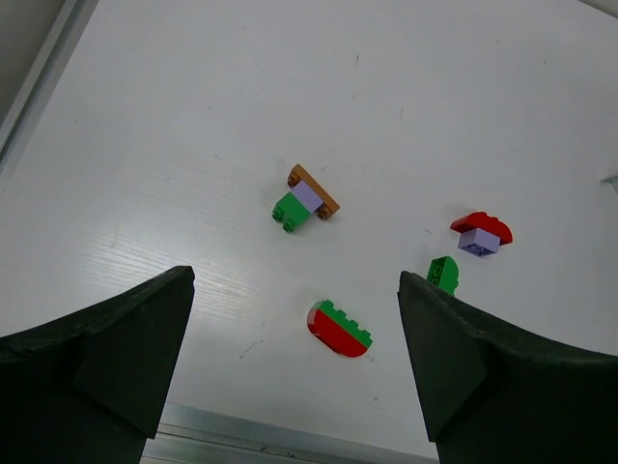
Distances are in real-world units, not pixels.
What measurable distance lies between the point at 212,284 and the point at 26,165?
0.693 ft

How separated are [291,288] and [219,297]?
7.3 centimetres

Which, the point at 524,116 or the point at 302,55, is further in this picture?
the point at 524,116

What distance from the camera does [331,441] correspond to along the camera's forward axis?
0.375 meters

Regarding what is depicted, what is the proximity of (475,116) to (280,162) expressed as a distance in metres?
0.275

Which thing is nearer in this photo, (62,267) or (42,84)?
(62,267)

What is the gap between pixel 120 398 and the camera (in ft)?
0.310

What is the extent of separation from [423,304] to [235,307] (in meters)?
0.287

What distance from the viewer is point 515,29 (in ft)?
1.807

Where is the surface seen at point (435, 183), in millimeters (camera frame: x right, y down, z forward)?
(155, -64, 462)

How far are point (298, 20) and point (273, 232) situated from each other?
0.271 meters

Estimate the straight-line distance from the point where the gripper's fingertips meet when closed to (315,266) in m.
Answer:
0.257

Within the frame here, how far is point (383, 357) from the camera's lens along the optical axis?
40.2 centimetres

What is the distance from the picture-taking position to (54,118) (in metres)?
0.375

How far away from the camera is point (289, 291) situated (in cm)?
39.3

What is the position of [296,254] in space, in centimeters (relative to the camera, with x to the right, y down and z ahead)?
(-1.3, 2.0, 40.3)

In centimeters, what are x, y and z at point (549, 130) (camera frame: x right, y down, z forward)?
(33.6, -14.6, 52.4)

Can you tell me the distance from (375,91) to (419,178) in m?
0.122

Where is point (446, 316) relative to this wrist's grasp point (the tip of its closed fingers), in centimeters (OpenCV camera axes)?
(4.1, 0.4, -5.2)

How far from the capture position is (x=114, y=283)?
0.357 metres

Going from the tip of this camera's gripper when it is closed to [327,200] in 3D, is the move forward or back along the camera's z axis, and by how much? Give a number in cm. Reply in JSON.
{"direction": "forward", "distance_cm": 24.1}

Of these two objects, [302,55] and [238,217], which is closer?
[238,217]

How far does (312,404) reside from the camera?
0.375 metres

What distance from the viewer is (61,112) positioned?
37.8 centimetres

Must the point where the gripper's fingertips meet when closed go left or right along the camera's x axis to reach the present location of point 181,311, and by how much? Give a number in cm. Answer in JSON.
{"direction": "left", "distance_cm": 4.0}

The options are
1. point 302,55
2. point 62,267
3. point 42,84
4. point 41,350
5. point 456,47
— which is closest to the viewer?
point 41,350

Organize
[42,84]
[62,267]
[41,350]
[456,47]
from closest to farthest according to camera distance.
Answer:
[41,350] < [62,267] < [42,84] < [456,47]
